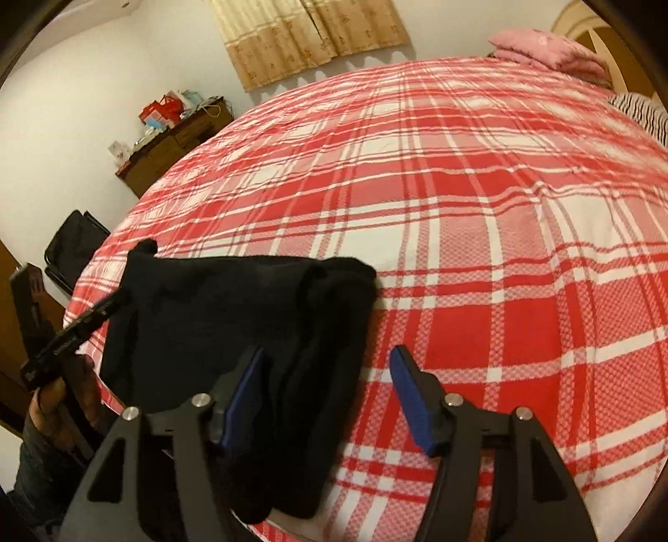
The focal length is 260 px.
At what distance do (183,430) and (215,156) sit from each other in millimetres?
696

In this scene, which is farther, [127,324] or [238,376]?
[127,324]

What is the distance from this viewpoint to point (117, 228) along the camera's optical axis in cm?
54.2

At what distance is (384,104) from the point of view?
378 mm

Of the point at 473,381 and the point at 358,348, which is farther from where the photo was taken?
the point at 358,348

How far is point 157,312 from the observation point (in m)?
0.182

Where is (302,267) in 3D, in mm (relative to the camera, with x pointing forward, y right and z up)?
(137, -13, 9)

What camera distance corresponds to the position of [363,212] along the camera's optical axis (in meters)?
0.195

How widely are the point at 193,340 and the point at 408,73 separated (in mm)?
909

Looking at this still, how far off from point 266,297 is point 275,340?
0.024 metres

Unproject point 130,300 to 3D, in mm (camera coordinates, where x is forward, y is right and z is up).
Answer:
(201, -195, -16)

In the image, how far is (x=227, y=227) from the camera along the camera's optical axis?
0.275 m

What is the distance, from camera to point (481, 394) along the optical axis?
0.092m

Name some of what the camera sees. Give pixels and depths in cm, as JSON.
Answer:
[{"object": "folded black pants", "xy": [234, 309], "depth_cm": 14.8}, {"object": "bed", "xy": [480, 200], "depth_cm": 15.5}]

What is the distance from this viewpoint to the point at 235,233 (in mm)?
256

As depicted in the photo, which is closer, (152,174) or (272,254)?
(272,254)

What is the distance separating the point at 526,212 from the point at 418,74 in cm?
73.0

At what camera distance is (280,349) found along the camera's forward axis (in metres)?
0.127
